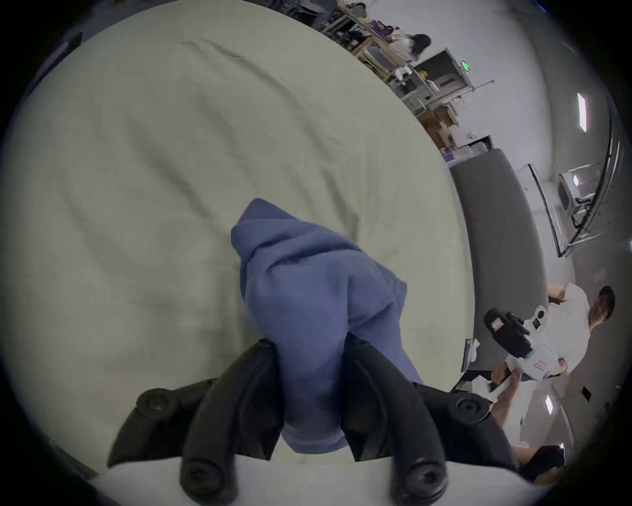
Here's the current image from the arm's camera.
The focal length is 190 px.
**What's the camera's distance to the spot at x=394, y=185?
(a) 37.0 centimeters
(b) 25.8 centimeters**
(a)

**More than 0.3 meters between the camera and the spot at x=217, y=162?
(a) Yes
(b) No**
(b)

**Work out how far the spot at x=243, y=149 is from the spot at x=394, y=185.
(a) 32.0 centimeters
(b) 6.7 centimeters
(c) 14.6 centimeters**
(a)

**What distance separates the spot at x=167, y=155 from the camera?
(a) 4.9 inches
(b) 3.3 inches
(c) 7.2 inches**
(a)

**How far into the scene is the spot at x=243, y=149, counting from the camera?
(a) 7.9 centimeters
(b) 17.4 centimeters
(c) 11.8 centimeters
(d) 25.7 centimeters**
(b)

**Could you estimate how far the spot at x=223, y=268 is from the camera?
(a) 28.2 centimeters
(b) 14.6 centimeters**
(b)

